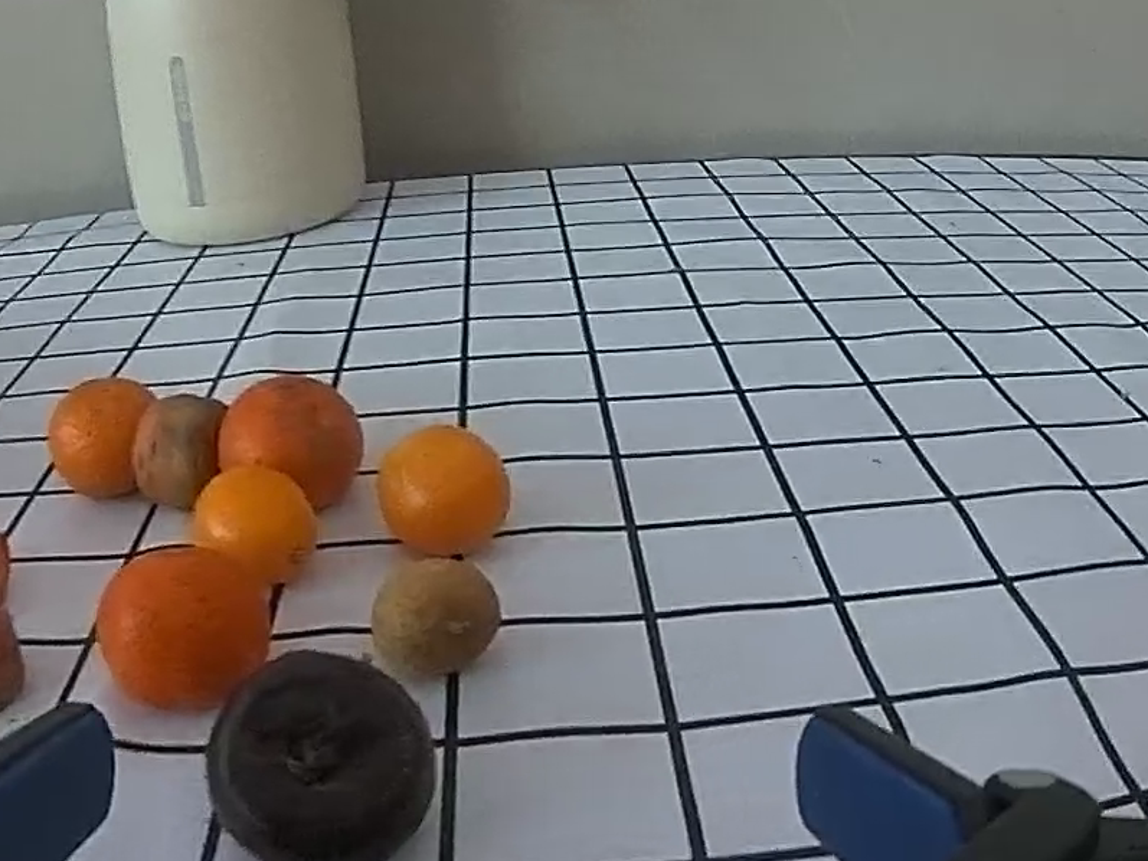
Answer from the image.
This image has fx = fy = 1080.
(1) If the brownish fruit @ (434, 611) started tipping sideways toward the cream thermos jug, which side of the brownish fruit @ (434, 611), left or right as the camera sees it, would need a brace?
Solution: left
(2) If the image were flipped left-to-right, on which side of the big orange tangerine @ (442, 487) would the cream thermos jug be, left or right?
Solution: right
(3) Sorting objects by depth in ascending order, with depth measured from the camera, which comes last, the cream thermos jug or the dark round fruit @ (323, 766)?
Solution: the cream thermos jug
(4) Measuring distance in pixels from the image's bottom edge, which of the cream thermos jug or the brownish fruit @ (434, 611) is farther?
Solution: the cream thermos jug
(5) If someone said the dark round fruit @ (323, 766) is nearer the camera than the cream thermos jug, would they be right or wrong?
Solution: right
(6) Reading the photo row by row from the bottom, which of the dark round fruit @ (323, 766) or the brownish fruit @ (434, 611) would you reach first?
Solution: the dark round fruit
